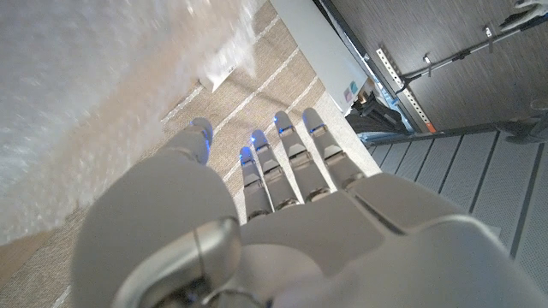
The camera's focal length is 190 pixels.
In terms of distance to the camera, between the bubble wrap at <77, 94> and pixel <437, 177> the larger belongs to pixel <437, 177>.
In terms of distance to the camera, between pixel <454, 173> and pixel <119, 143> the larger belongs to pixel <454, 173>.
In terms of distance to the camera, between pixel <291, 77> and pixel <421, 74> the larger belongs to pixel <421, 74>.
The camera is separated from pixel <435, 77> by one hundred thirty-one centimetres.
